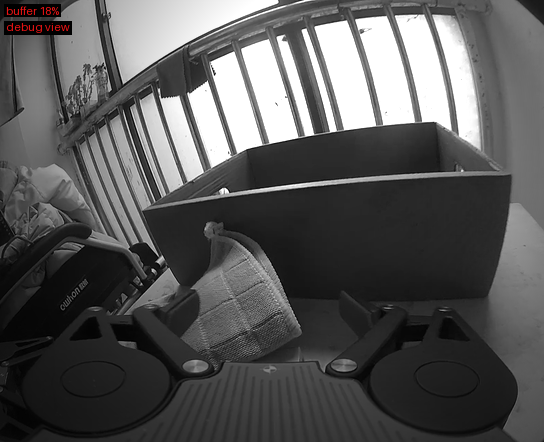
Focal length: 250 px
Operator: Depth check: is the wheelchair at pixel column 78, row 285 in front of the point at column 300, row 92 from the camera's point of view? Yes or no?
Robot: yes
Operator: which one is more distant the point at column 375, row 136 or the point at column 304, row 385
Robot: the point at column 375, row 136
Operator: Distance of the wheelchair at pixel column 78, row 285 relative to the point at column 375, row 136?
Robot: 62.1 cm
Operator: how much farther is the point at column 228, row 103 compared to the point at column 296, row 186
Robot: 58.3 cm
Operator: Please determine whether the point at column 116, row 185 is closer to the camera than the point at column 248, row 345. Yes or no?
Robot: no
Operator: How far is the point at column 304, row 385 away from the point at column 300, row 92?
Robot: 82.9 cm
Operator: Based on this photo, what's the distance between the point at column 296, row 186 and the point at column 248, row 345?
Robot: 11.9 cm
